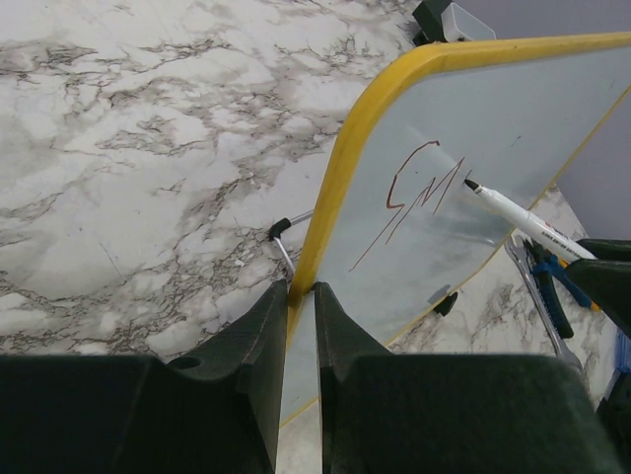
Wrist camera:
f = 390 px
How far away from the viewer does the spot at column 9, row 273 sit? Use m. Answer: around 0.257 m
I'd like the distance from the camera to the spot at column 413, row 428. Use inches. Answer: around 1.2 in
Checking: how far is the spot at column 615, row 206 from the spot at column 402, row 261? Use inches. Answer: around 27.5 in
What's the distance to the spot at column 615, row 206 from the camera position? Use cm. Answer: around 69.4 cm
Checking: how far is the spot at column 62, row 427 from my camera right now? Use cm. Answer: around 3.0 cm
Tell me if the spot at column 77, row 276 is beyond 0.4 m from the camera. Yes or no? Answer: no
